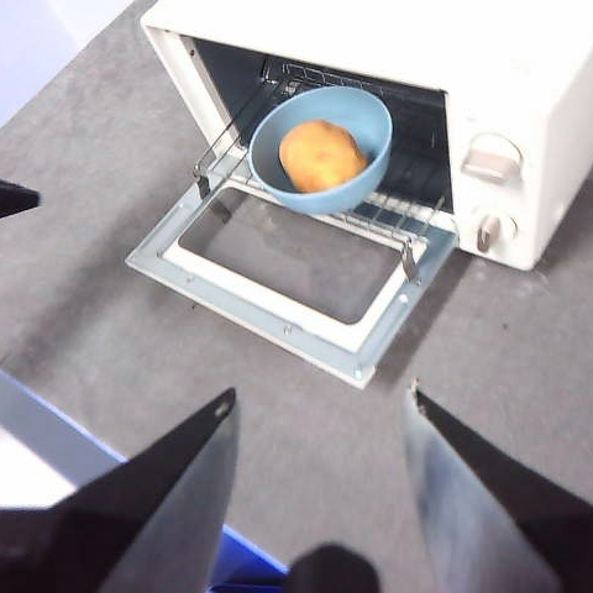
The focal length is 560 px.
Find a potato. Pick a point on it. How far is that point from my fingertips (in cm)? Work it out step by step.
Where the fingertips would meet: pixel (322, 402), depth ≈ 13.4 cm
Potato: pixel (321, 157), depth ≈ 43.7 cm
Forward = object depth − fingertip depth = 43.7 − 13.4 = 30.3 cm
Right of the fingertips ≈ 0.0 cm
Down from the fingertips ≈ -13.4 cm
Straight-line distance = √(forward² + right² + down²) = √(30.3² + 0.0² + (-13.4)²) = 33.1 cm
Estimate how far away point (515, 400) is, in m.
0.438
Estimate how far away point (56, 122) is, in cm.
77.9
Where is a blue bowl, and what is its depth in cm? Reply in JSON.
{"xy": [350, 108], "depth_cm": 46.2}
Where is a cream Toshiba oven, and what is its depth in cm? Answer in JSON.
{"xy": [503, 93], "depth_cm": 32.8}
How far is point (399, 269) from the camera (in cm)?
50.1
